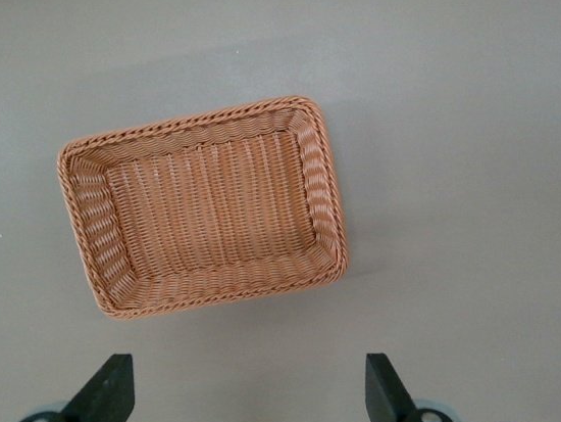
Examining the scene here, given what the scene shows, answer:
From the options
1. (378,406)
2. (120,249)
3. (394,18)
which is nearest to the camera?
(378,406)

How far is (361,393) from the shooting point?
611 millimetres

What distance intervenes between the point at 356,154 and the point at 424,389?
0.378 m

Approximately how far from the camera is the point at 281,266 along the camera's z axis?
0.557m

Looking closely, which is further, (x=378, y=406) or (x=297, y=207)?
(x=297, y=207)

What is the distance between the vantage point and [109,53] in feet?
1.754

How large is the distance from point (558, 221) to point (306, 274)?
0.375 metres

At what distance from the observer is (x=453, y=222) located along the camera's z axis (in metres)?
0.570

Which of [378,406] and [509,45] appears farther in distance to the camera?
[509,45]

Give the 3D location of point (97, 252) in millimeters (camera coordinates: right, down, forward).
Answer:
(-249, 57, 532)

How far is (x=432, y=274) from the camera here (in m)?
0.582

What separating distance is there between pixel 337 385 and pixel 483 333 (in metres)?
0.236

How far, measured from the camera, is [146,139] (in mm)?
505

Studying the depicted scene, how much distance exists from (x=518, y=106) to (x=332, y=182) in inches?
11.33

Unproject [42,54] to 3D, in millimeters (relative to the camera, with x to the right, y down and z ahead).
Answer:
(-327, -214, 535)

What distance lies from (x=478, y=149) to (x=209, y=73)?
1.276 feet

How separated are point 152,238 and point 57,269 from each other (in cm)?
15.4

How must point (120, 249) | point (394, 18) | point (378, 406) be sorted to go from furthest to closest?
point (120, 249), point (394, 18), point (378, 406)

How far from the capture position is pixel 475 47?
1.752 ft

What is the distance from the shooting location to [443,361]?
603 mm

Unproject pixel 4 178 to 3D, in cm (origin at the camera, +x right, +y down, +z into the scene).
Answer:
(-39.8, -4.7, 56.1)

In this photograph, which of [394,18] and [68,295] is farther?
[68,295]

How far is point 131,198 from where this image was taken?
22.14 inches
